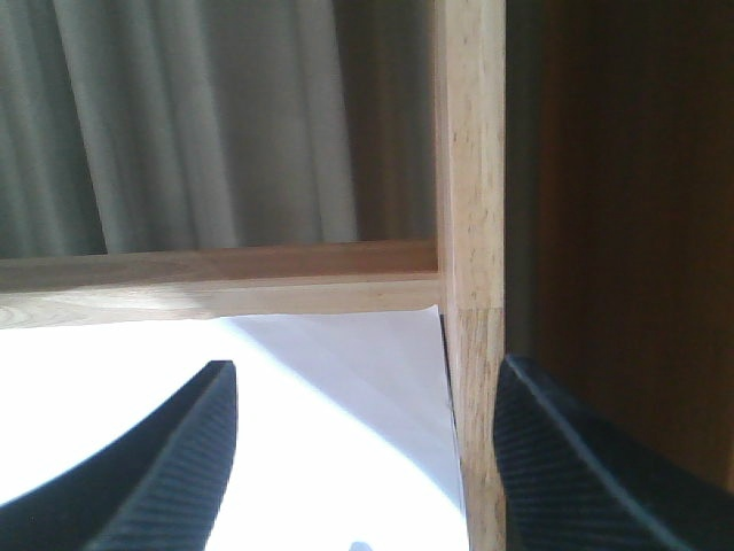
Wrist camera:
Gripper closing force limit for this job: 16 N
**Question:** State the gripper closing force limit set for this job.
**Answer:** 16 N

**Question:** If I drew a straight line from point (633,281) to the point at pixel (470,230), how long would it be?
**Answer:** Roughly 34.3 centimetres in a straight line.

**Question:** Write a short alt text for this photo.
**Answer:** Two dark gripper fingers in front of a wooden frame with a bright white sheet and grey curtain-like folds behind it.

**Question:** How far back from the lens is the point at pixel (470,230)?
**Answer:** It's roughly 19.2 centimetres from the lens.

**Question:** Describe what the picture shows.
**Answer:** A pale wooden upright meets a horizontal wooden bar, with a brightly lit white sheet below the bar, grey folded material above it, a dark brown area on the right, and two blurry dark gripper fingers reaching in from the bottom.

